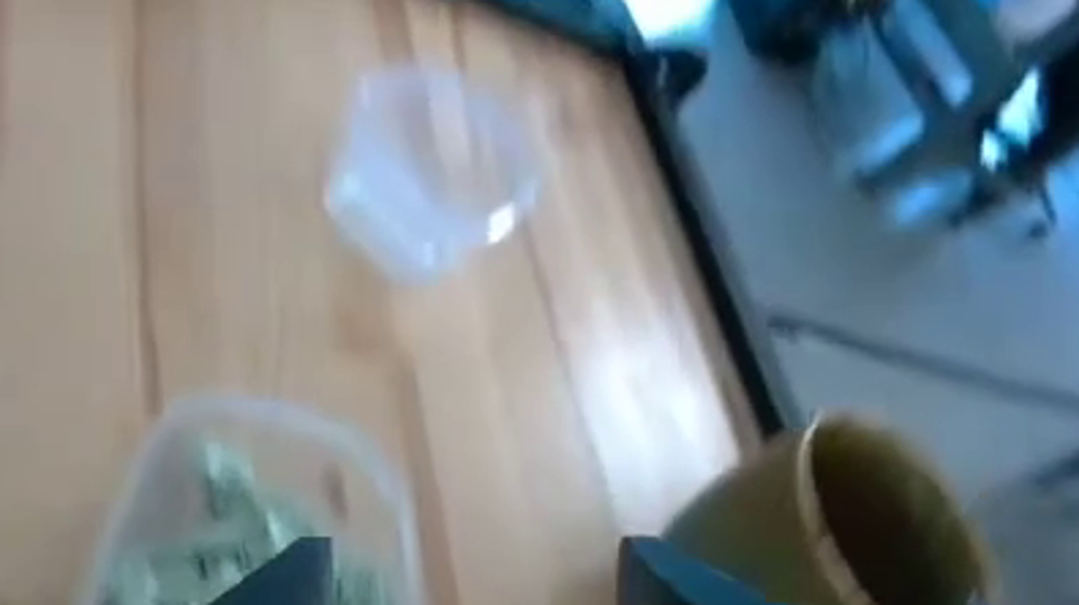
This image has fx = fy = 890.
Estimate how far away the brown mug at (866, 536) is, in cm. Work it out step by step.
Actual span ≈ 10.3 cm
Endpoints: (741, 465), (985, 604)
Span in pixels = √((985 − 741)² + (604 − 465)²) = 281 px
Depth = focal length × actual span ÷ span in pixels = 890 × 10.3 ÷ 281 = 32.6 cm
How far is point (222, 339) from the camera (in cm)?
35.3
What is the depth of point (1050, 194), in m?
3.904
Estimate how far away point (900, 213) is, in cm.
329.4
